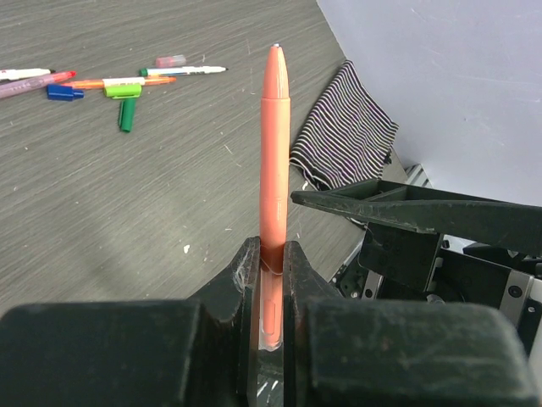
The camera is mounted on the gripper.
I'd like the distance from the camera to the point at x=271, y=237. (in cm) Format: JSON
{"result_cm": 13.5}

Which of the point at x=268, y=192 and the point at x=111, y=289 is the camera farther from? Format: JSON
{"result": "point at x=111, y=289"}

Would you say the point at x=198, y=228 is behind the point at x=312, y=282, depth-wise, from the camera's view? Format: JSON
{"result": true}

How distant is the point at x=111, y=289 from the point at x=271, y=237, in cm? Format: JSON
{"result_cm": 28.8}

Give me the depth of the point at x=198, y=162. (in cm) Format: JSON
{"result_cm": 44.2}

